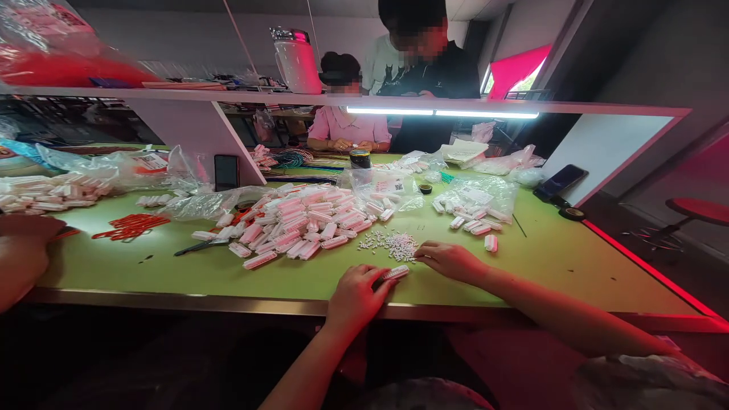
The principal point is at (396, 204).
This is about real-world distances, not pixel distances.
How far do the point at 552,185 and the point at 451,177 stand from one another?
584 mm

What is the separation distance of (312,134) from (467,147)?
0.86 metres

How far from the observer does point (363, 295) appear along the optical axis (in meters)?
0.28

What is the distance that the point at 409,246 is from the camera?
16.86 inches

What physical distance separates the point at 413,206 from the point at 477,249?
8.63 inches

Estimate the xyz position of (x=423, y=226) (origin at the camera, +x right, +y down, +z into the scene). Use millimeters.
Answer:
(72, 80, 499)

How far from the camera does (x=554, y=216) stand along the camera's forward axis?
0.57m

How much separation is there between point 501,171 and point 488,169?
5.1 cm

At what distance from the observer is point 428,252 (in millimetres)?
338

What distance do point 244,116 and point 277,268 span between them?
8.560 feet

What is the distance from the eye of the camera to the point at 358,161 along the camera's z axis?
58.1 centimetres

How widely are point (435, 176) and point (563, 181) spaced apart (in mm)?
633

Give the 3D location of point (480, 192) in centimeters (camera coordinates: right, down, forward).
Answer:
(27.0, -5.0, 59.9)

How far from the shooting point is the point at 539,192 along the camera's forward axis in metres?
1.09

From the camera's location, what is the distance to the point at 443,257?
319 millimetres

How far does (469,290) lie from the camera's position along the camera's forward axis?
354mm

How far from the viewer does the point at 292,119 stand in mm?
2774

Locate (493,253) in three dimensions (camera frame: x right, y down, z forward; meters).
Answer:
(0.223, 0.152, 0.428)
